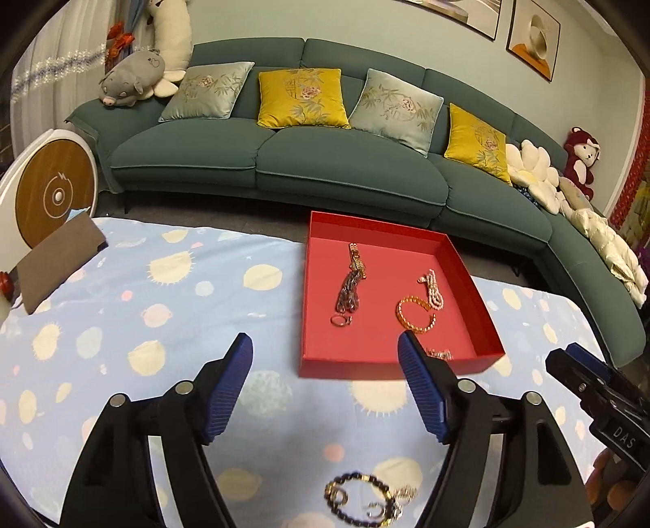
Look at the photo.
foreground pick, point 236,303 vs point 345,372: Point 345,372.
range to point 226,295: 29.2 cm.
point 464,453 depth value: 4.3 cm.
